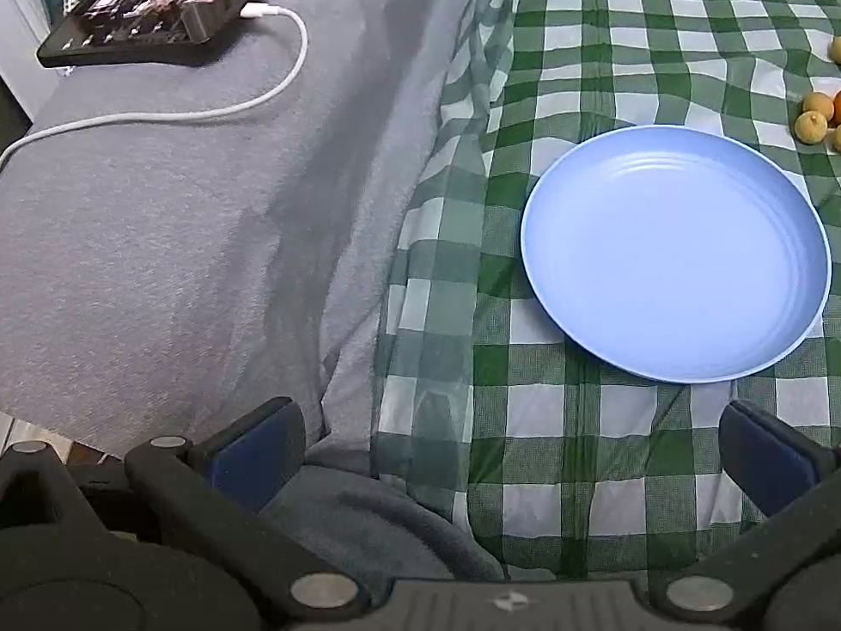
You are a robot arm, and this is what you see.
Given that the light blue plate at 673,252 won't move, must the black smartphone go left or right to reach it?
right
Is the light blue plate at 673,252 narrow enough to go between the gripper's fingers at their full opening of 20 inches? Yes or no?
yes
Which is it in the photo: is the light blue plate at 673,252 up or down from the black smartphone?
down
